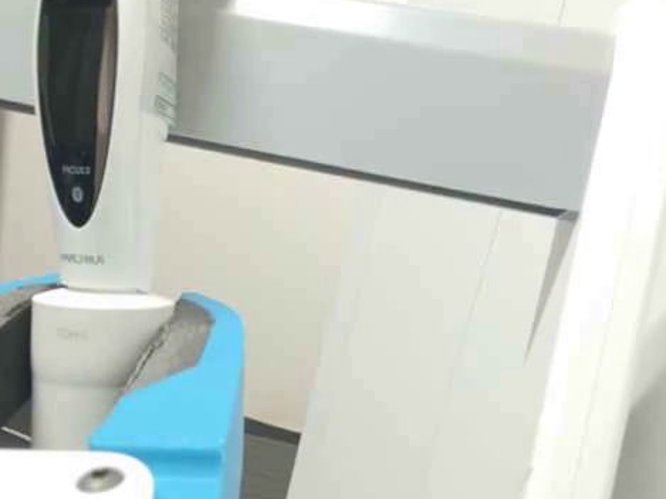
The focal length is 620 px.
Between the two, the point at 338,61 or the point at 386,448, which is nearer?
the point at 338,61

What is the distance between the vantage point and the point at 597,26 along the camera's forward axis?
0.889ft

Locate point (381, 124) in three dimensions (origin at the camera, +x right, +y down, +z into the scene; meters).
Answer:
(0.014, -0.036, 0.178)

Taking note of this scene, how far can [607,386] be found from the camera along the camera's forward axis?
0.159 meters

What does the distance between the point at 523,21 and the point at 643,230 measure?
0.065m

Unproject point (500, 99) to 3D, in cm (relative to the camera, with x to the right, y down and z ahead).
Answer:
(4.6, -4.1, 17.4)

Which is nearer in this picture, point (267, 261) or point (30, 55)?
point (30, 55)

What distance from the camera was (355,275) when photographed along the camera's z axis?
439 millimetres

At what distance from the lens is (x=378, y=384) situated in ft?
1.276

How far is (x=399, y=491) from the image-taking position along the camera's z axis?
13.77 inches

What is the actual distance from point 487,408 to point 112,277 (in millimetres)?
223

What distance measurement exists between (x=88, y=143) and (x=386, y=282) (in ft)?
0.980

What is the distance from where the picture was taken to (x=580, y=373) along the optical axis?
0.161m

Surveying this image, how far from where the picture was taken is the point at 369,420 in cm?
39.1

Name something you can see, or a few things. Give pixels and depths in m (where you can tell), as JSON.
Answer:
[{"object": "grey crossbar", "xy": [409, 92], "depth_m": 0.177}, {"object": "upright pipette", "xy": [142, 98]}]

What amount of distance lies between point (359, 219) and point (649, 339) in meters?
0.237

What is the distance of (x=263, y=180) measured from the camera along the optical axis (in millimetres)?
929
